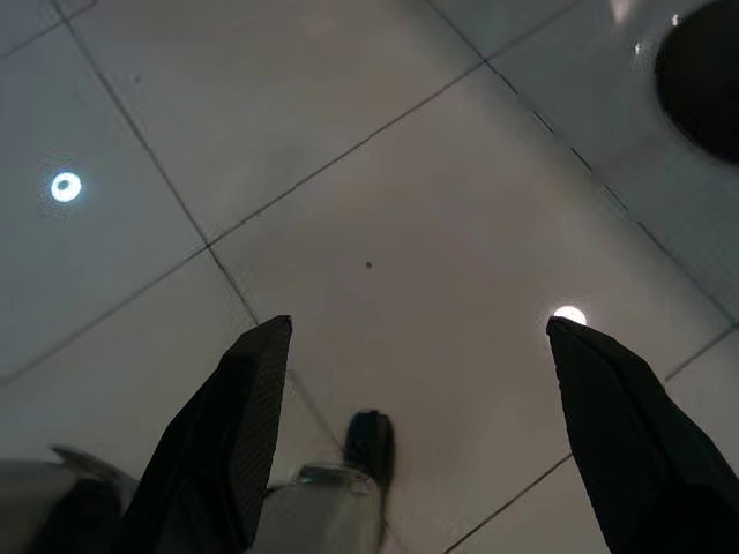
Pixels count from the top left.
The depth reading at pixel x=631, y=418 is seventy-seven millimetres.
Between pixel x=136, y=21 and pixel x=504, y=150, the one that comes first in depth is pixel x=504, y=150.
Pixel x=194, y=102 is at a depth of eight hundred sixty-seven millimetres.
